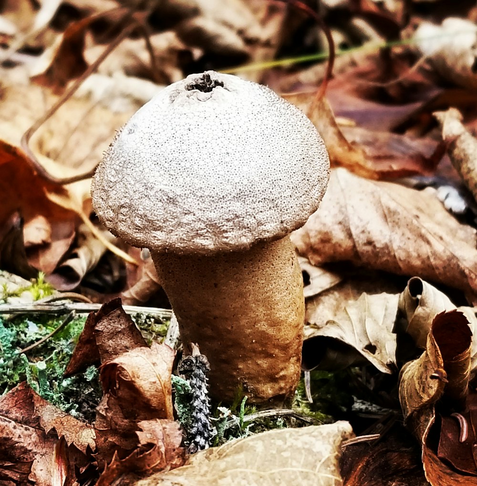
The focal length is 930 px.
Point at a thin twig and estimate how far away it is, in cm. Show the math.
Location: (270, 414)
Edge pixels: (212, 432), (319, 420)
Apparent size = √((319 − 212)² + (432 − 420)²) = 108 px
True size ≈ 2.0 cm
Distance = focal length × true size ÷ apparent size = 930 × 2.0 ÷ 108 = 17.2 cm
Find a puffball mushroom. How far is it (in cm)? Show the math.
Location: (221, 222)
Edge pixels: (190, 76), (262, 401)
Apparent size = √((262 − 190)² + (401 − 76)²) = 333 px
True size ≈ 5.2 cm
Distance = focal length × true size ÷ apparent size = 930 × 5.2 ÷ 333 = 14.5 cm
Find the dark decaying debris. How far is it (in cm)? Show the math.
Location: (198, 399)
Edge pixels: (194, 344), (200, 450)
Apparent size = √((200 − 194)² + (450 − 344)²) = 106 px
True size ≈ 1.8 cm
Distance = focal length × true size ÷ apparent size = 930 × 1.8 ÷ 106 = 15.8 cm
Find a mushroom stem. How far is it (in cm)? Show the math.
Location: (240, 316)
Edge pixels: (206, 255), (285, 398)
Apparent size = √((285 − 206)² + (398 − 255)²) = 163 px
True size ≈ 2.8 cm
Distance = focal length × true size ÷ apparent size = 930 × 2.8 ÷ 163 = 16.0 cm
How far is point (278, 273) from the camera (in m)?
0.158
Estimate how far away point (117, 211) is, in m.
0.146
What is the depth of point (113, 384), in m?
0.150
